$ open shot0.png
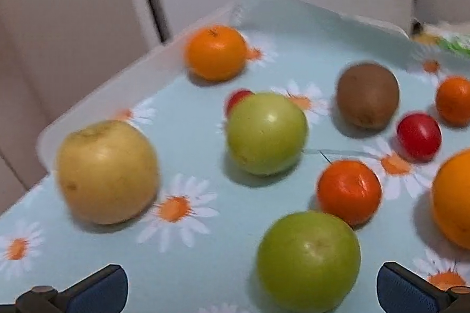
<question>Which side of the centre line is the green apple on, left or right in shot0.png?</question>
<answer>right</answer>
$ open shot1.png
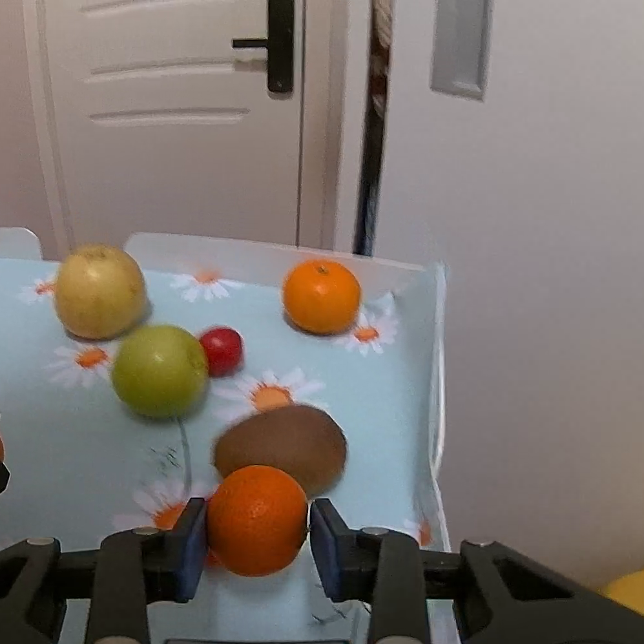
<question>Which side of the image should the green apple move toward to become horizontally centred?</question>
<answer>right</answer>
